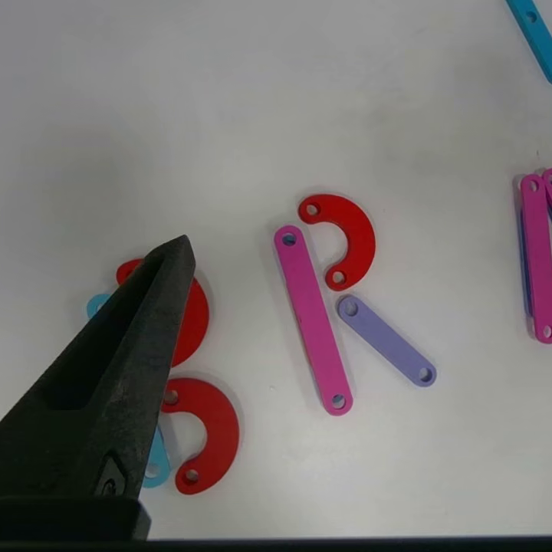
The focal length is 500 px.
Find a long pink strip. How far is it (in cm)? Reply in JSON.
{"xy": [537, 255], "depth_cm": 37.6}
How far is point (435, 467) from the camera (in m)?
0.351
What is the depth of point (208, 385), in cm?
31.3
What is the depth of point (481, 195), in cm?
38.2
